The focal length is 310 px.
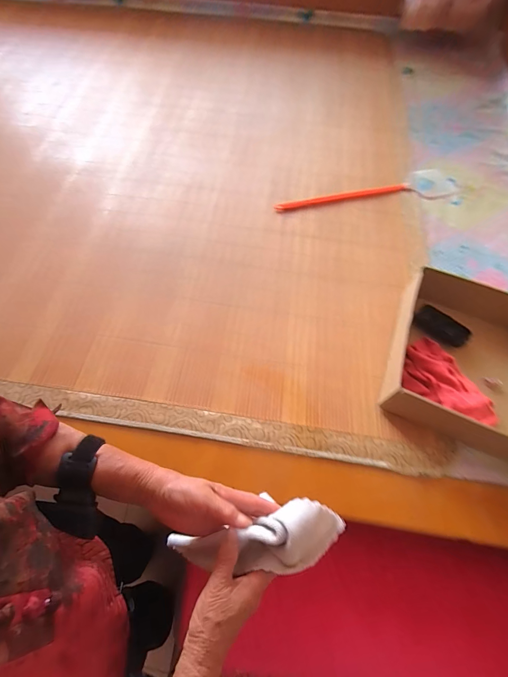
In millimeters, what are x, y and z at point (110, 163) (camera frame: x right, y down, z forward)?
(-416, -488, 899)

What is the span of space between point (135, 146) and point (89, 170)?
151mm

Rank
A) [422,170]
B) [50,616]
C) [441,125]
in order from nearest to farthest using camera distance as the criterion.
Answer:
1. [50,616]
2. [422,170]
3. [441,125]

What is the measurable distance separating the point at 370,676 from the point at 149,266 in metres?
0.92

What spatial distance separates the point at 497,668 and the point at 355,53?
1.70 metres

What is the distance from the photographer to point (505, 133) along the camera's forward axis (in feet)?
3.49

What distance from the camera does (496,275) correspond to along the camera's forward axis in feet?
2.58

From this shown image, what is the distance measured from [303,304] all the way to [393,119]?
0.79m

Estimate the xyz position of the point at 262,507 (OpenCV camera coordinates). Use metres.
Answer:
(0.007, 0.196, 0.336)

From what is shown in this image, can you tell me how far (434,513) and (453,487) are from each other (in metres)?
0.06

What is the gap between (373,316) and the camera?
694 mm

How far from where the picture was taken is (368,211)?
86.5 centimetres

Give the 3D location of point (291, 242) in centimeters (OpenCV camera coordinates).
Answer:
(8.2, -22.5, 79.4)

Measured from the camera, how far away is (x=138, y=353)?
1.970 feet

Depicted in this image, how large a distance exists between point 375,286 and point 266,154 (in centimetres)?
51.3

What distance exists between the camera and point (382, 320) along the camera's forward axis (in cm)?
69.0

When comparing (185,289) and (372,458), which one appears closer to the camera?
(372,458)

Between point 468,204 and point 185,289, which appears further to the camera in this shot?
point 468,204

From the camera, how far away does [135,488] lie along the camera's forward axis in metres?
0.31

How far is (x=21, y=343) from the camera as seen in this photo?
1.890 feet

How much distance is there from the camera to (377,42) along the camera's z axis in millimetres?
1267

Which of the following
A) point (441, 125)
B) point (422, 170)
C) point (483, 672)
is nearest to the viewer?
point (483, 672)

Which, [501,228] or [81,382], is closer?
[81,382]
